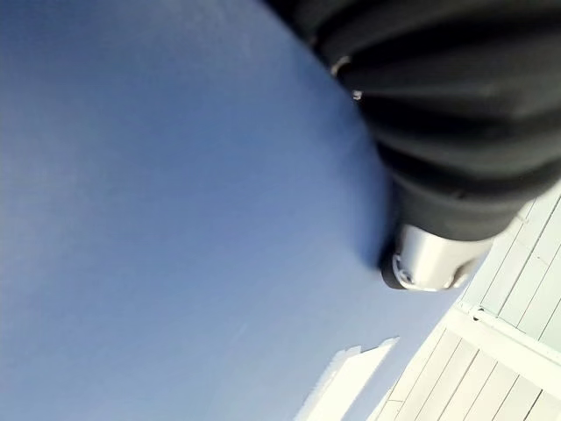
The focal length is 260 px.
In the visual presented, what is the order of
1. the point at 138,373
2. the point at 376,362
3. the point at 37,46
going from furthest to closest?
the point at 376,362 > the point at 138,373 > the point at 37,46

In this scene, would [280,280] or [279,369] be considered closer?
[280,280]

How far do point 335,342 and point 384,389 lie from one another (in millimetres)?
93

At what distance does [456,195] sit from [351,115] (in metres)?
0.031

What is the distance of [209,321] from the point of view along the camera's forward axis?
7.1 centimetres

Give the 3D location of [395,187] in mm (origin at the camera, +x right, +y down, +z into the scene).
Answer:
(33, -10, 83)

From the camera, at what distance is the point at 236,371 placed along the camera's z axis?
90 mm

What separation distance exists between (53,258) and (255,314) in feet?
0.171

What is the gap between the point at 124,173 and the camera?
46 millimetres

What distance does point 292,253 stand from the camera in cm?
7.6

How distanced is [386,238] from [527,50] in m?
0.065

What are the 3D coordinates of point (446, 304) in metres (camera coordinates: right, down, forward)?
(0.095, 0.052, 0.161)

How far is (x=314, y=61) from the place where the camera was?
2.19 inches

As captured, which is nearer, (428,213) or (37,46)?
(37,46)

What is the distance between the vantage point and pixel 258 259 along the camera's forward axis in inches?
2.81

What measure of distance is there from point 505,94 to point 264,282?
67mm

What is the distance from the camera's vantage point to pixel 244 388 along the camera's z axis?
0.096 meters

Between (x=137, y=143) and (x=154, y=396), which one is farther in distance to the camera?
(x=154, y=396)

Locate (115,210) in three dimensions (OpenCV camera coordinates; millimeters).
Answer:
(-31, -1, 48)

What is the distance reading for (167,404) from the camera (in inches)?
2.96

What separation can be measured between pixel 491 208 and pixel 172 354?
0.086 m

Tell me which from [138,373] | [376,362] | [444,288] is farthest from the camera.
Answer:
[376,362]

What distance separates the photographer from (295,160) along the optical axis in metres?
0.063
